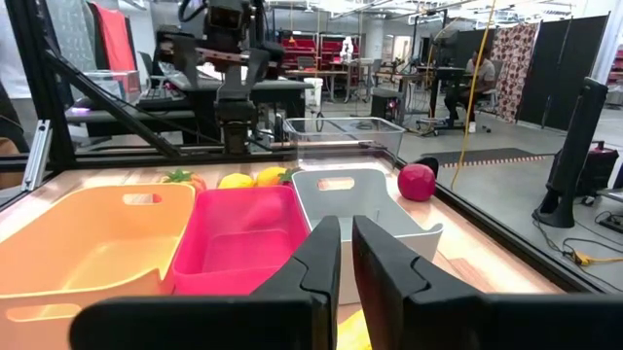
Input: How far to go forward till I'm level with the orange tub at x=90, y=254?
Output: 0.224 metres or so.
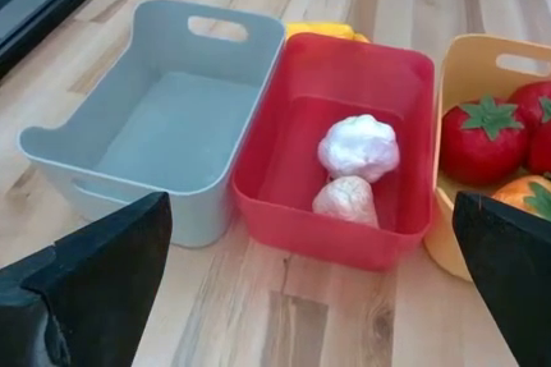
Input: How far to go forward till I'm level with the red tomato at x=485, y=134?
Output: 0.189 metres or so.
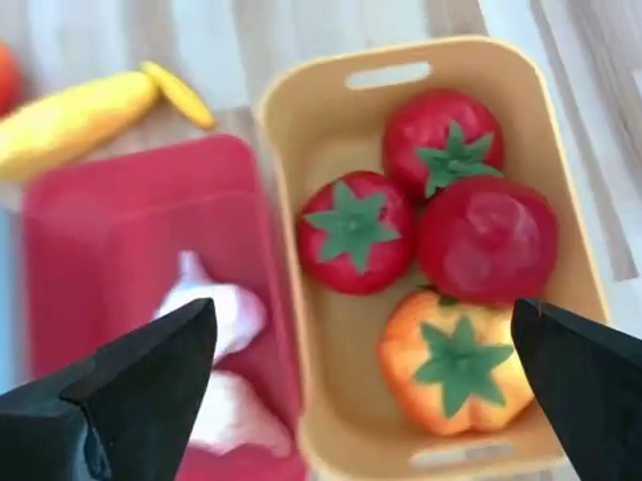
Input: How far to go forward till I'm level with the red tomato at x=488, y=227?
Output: 0.080 metres or so.
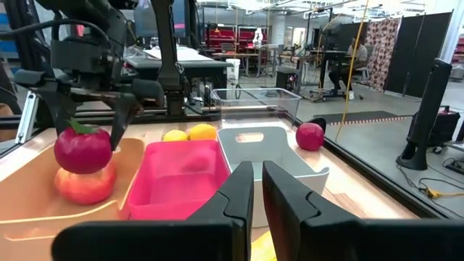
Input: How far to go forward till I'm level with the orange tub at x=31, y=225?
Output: 0.074 metres or so.
